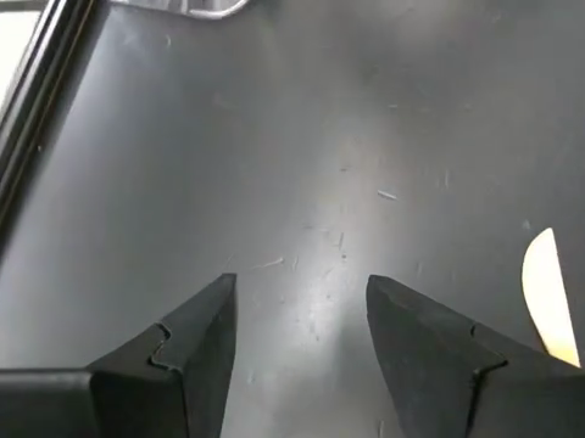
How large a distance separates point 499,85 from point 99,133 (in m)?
0.256

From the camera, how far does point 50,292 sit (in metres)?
0.247

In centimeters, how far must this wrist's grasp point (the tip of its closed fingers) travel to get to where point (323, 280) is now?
10.0

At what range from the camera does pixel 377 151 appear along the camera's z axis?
222mm

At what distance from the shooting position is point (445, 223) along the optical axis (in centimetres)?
20.2

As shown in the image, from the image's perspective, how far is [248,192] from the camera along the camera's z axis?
0.766 feet

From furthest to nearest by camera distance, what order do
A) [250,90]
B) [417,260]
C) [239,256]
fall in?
[250,90] > [239,256] > [417,260]

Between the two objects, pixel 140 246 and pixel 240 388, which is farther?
pixel 140 246

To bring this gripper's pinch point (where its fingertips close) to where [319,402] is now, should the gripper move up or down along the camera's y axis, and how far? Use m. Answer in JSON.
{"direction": "down", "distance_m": 0.069}

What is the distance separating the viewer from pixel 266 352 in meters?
0.204

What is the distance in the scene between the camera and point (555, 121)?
0.669 feet

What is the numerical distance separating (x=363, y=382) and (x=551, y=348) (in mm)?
82

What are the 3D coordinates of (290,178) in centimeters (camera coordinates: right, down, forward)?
(-0.2, -2.4, 23.0)

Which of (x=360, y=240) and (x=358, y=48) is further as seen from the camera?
(x=358, y=48)

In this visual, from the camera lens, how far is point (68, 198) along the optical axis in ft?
0.871

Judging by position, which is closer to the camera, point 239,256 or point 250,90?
point 239,256

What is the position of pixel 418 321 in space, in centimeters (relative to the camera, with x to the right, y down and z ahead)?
(2.4, 2.0, 7.7)

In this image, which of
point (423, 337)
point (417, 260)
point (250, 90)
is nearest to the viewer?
point (423, 337)

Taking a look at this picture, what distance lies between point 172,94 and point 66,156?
0.092 meters

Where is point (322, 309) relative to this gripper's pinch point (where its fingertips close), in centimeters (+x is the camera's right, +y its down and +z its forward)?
(1.3, 2.7, 9.4)

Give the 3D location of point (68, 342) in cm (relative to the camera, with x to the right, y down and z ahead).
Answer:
(-13.9, 7.7, 23.3)

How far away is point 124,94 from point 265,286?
18.0 cm

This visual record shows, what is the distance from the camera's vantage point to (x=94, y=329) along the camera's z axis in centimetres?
23.2

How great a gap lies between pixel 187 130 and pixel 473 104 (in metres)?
0.171

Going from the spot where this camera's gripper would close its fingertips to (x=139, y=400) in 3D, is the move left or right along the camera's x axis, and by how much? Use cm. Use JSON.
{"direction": "left", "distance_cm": 1.9}

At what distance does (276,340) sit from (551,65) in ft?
0.661

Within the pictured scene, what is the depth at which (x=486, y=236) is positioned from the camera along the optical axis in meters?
0.196
